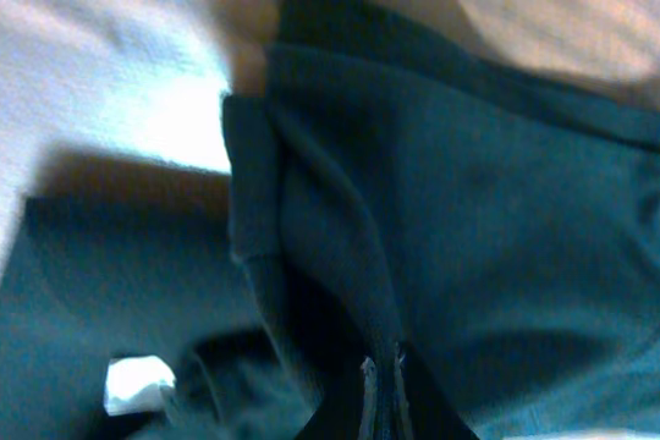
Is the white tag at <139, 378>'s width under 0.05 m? yes
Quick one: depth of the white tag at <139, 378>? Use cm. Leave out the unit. 15.8
